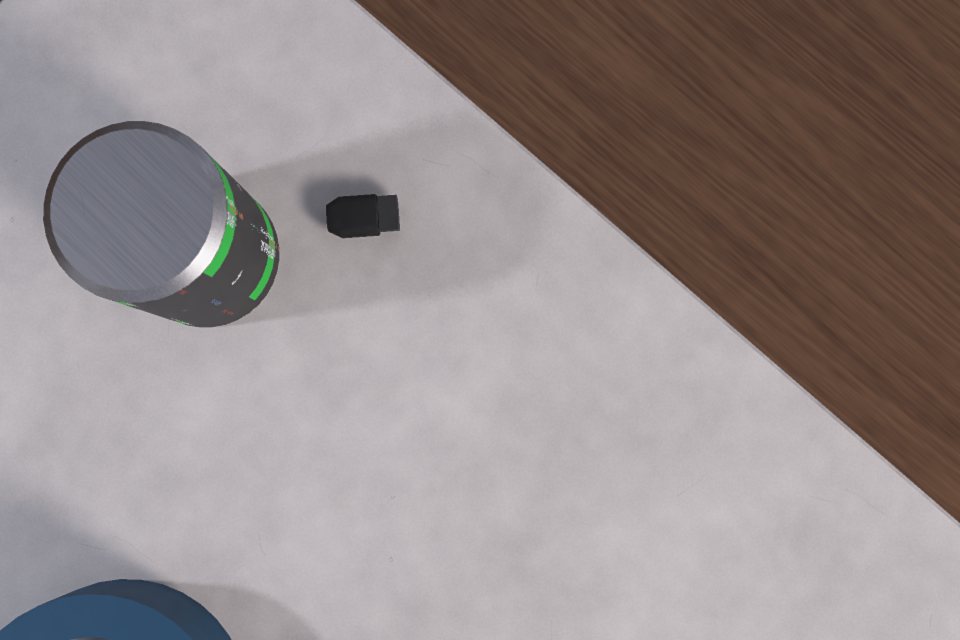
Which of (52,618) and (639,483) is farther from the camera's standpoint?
(639,483)

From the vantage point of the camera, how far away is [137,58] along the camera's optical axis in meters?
0.558

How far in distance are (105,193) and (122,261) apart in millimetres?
25

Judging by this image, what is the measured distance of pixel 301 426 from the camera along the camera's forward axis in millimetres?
543

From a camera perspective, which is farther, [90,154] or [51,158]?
[51,158]

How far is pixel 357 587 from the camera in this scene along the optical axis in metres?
0.537

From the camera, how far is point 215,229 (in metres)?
0.429

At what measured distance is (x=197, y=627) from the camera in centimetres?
50.6

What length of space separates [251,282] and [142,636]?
5.92 inches

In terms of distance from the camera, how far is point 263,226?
509mm

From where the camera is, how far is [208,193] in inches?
16.87

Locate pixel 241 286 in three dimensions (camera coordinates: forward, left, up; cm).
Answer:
(49.3, 9.8, 1.4)

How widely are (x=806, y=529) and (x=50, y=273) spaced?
361mm

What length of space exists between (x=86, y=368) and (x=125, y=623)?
121mm

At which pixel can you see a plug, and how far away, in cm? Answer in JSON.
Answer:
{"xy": [362, 215], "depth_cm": 53.8}

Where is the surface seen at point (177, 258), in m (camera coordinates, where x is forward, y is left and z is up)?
(0.427, 0.107, 0.022)

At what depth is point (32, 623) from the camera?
0.489 meters

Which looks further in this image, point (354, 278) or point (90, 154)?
point (354, 278)
